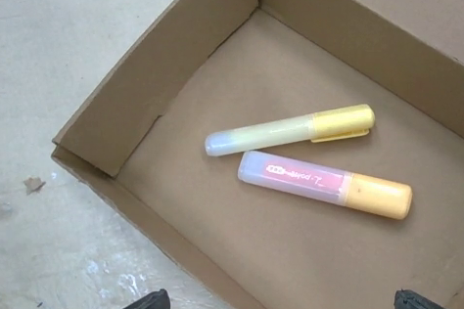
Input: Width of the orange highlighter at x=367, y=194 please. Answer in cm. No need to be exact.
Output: roughly 2 cm
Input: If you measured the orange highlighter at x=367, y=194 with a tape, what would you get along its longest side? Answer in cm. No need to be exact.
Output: About 12 cm, I think.
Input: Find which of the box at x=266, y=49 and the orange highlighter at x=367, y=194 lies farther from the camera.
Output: The box is farther.
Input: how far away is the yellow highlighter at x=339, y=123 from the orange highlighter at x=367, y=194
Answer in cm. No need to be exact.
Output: Straight line: 5 cm.
